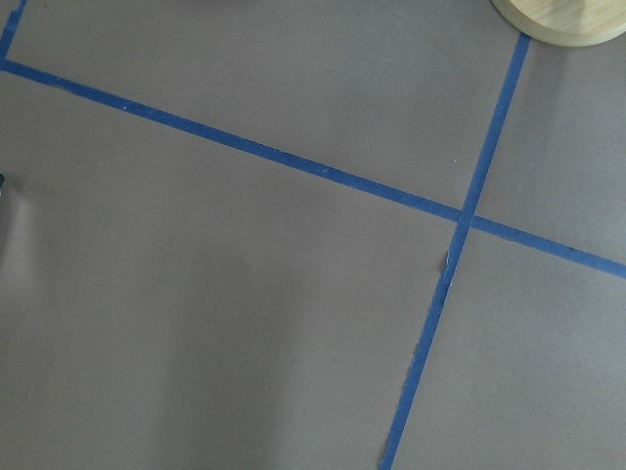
Q1. Estimate depth: point (110, 286). I need it in m.
A1. Around 0.358 meters

Q2. If you stretched a string from point (235, 419) straight to point (98, 353), how long would it be? I need it in m.
A2. Around 0.120 meters

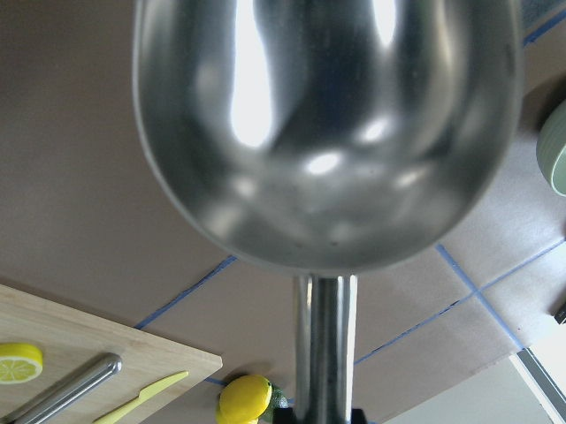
Q3. Estimate depth: point (104, 205). I need it in m.
A3. Around 0.363 meters

Q4. If you stretched a string from point (427, 275) straight to point (373, 22), how long would it be? I need it in m.
A4. Around 0.507 meters

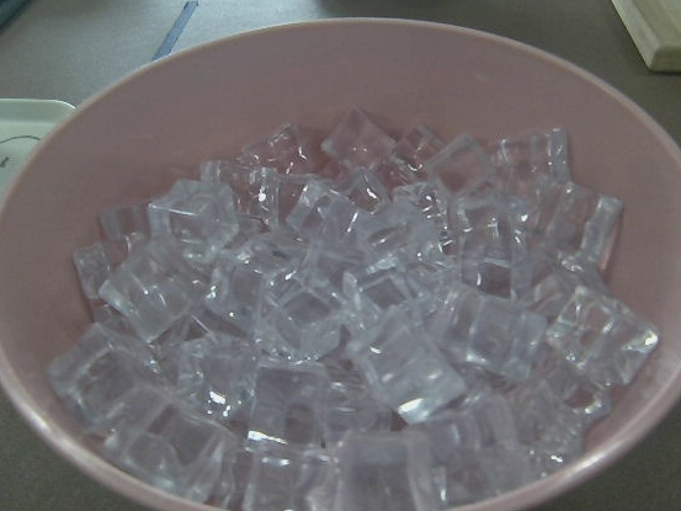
Q5. Estimate depth: point (56, 196). I need it in m.
A5. Around 0.191 meters

Q6. If you stretched a string from point (601, 445) straight to point (551, 113), how long would it be? I need it in m.
A6. Around 0.138 meters

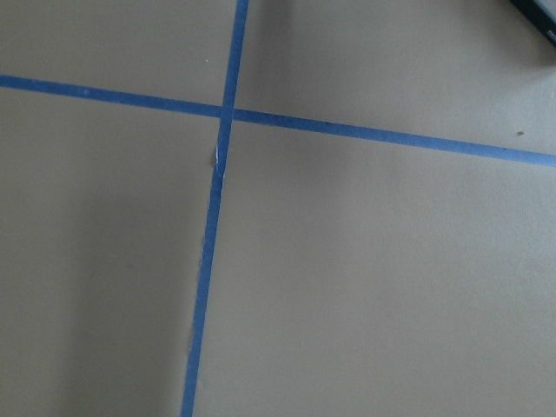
Q7. Estimate depth: point (506, 82). I need it in m.
A7. Around 0.356 meters

Q8. If you stretched a string from point (87, 211) straight to point (275, 281), how long would it be? I need it in m.
A8. Around 0.167 meters

